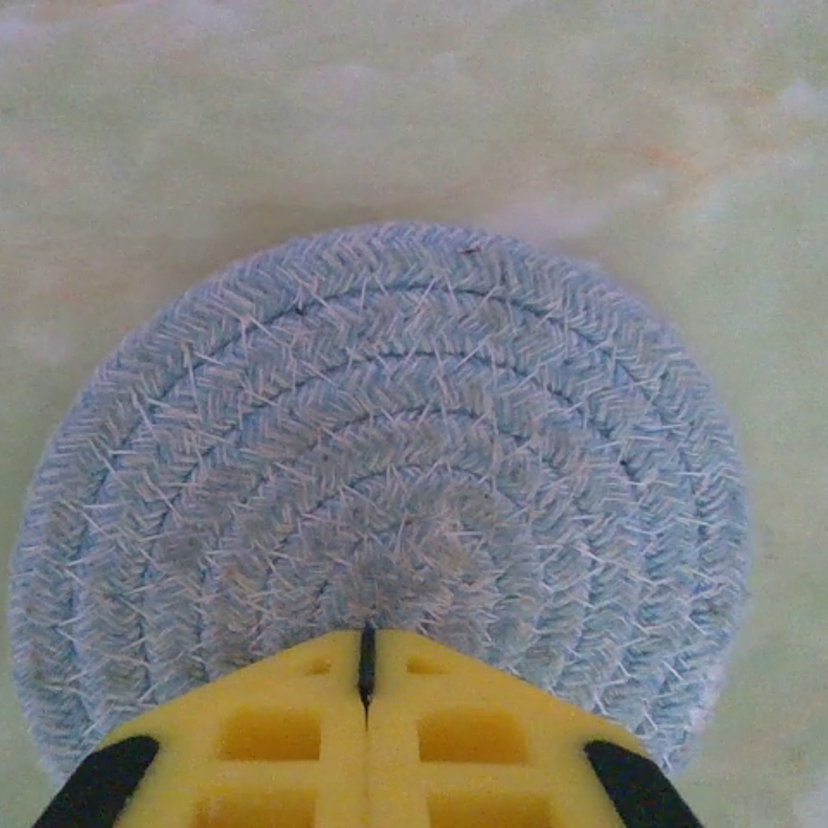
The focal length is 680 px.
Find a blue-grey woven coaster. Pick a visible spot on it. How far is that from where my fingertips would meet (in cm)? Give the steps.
Where the fingertips would meet: at (368, 625), depth ≈ 9.5 cm
Blue-grey woven coaster: at (426, 430), depth ≈ 9.0 cm
Ahead = object depth − fingertip depth = 9.0 − 9.5 = -0.5 cm
Right of the fingertips ≈ 0.8 cm
Down from the fingertips ≈ -2.8 cm
Straight-line distance = √(ahead² + right² + down²) = √((-0.5)² + 0.8² + (-2.8)²) = 3.0 cm
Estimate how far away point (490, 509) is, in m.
0.093
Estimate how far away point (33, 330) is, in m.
0.085
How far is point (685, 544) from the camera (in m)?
0.098
